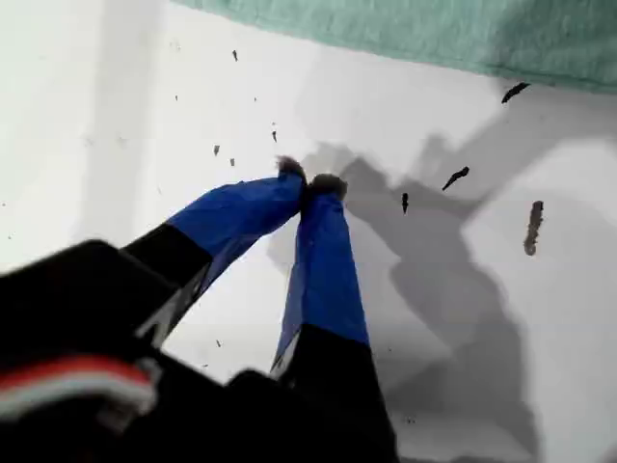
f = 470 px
Input: Camera distance of point (496, 183) (inches)? Answer in JSON.
Output: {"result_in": 6.3}
Input: Which has more distance from the camera: point (537, 134) or point (179, 62)? Answer in JSON.
Output: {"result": "point (179, 62)"}
Input: Quick one: depth of point (442, 138) (inches)? Answer in JSON.
Output: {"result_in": 6.5}
Input: Which is further into the scene, point (414, 382) or point (439, 103)? Answer in JSON.
Output: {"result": "point (414, 382)"}
